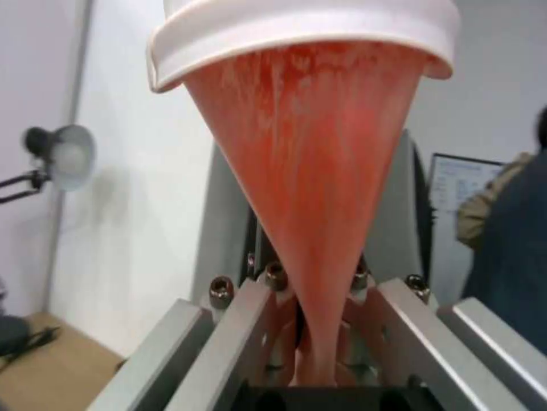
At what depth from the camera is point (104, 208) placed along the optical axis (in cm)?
82.5

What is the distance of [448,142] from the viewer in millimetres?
2365

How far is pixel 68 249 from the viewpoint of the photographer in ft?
2.909

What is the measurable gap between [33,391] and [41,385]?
1.5 centimetres

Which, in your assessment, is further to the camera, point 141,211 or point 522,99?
point 522,99

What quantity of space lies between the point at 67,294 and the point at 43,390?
14.67 inches

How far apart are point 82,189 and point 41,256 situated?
9.50 inches

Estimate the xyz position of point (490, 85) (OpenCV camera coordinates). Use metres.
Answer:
(1.795, -0.745, 2.259)

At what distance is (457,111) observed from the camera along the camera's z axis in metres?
2.350

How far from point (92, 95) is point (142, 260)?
43.3 centimetres

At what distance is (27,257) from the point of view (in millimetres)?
885

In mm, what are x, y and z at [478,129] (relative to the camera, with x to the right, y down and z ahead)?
(1703, -477, 2278)

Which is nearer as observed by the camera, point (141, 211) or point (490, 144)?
point (141, 211)

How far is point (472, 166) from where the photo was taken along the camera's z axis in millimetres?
2102

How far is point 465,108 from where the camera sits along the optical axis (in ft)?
7.636

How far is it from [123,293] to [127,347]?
0.371 ft

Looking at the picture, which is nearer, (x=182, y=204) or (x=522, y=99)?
(x=182, y=204)

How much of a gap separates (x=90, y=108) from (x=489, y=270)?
1323 millimetres

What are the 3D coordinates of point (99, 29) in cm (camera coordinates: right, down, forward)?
(-53.5, -40.7, 84.6)

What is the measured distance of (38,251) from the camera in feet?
2.956

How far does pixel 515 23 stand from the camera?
87.27 inches
